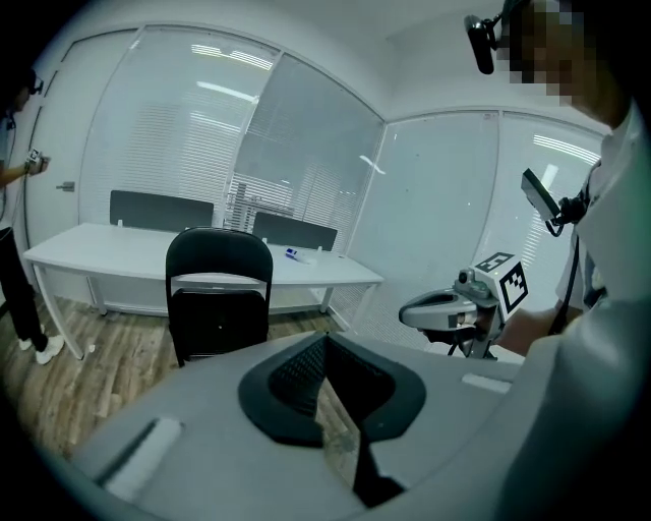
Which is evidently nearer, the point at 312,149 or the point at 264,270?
the point at 264,270

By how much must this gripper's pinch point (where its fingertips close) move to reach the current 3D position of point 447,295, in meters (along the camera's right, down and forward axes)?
(0.201, 0.009, 0.102)

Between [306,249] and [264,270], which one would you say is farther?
[306,249]

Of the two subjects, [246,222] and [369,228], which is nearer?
[246,222]

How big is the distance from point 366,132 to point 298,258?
1.48 m

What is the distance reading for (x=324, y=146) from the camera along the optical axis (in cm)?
115.2

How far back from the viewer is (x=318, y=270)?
103.5 centimetres

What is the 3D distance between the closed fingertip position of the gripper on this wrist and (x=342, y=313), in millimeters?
1742

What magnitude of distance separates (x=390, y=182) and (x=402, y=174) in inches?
5.54

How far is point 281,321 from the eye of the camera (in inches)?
58.14

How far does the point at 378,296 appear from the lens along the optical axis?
1326 millimetres

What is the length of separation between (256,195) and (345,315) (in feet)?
4.94

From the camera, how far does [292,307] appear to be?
1660mm

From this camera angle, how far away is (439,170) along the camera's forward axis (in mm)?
931

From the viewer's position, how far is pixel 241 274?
2.014ft

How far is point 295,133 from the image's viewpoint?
99.6cm

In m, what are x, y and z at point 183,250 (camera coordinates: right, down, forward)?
(-0.525, -0.030, 0.457)

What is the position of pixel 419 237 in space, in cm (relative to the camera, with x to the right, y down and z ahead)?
(75.4, -16.6, 107.0)

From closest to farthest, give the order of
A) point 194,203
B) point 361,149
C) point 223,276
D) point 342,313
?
point 223,276 < point 194,203 < point 361,149 < point 342,313

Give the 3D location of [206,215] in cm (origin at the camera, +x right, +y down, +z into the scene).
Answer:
(-79.8, -30.1, 88.4)

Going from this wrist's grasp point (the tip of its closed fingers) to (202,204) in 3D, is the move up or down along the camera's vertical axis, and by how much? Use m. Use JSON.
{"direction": "up", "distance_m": 0.423}

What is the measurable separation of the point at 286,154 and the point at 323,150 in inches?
13.67

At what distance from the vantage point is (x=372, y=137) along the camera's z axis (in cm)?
135.2

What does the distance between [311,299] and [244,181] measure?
1.42 m

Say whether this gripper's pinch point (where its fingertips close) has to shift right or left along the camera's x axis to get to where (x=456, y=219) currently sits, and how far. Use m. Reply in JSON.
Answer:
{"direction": "right", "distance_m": 0.921}

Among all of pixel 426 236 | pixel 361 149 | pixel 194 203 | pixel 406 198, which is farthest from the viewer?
pixel 361 149

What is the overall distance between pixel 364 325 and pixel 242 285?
1226 mm
